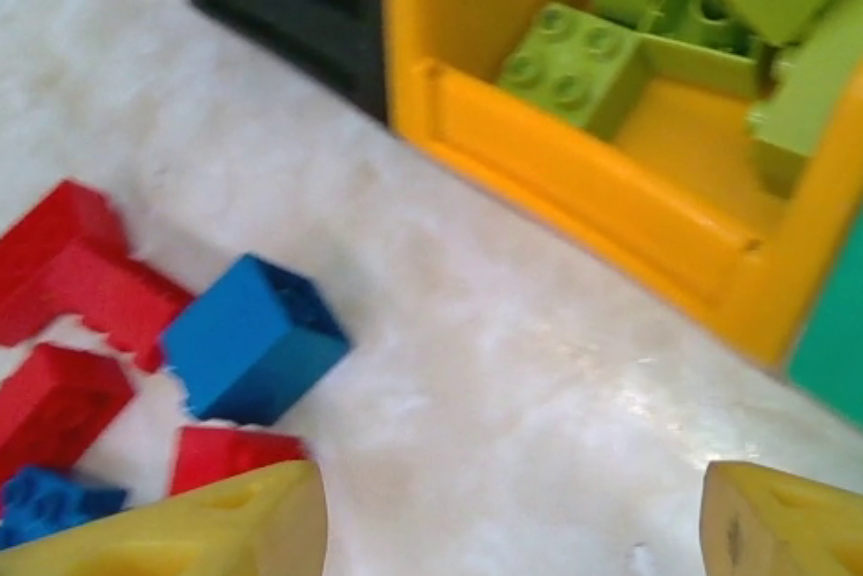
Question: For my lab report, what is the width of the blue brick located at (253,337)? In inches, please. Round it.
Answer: 2 inches

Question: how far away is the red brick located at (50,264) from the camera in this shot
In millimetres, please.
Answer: 262 millimetres

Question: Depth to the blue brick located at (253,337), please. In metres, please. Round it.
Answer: 0.20 metres

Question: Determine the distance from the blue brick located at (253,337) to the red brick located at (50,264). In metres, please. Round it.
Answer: 0.11 metres

